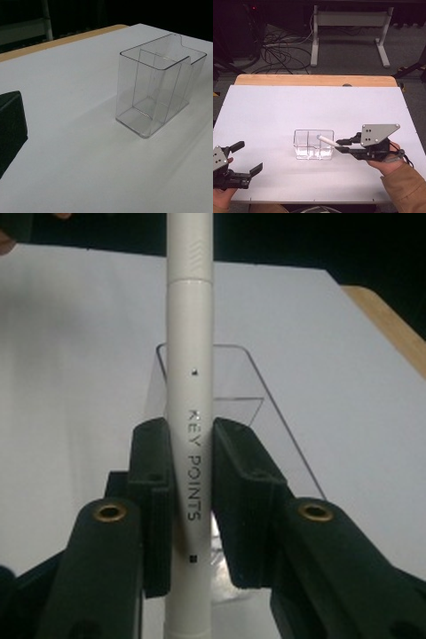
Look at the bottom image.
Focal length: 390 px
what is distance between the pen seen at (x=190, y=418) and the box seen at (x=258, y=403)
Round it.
14 cm
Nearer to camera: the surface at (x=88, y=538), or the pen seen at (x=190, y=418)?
the surface at (x=88, y=538)
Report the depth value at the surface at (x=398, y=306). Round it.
144 cm
